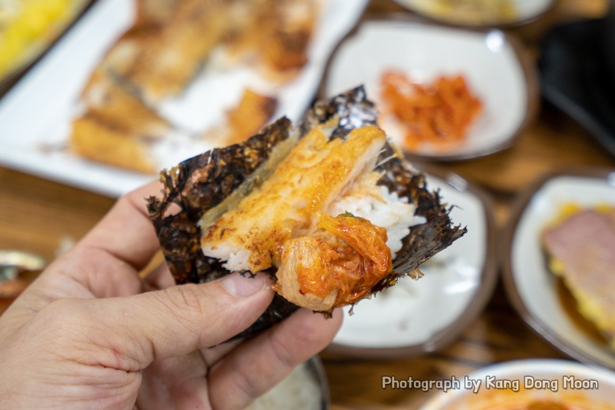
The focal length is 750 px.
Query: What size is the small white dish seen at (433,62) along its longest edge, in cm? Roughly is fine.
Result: 11
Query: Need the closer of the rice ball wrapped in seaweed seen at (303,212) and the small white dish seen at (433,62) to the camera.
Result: rice ball wrapped in seaweed
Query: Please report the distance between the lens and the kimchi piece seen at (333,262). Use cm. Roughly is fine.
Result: 20
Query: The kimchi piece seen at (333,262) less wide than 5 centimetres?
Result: Yes.
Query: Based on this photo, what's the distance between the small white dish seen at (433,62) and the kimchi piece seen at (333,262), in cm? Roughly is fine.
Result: 26
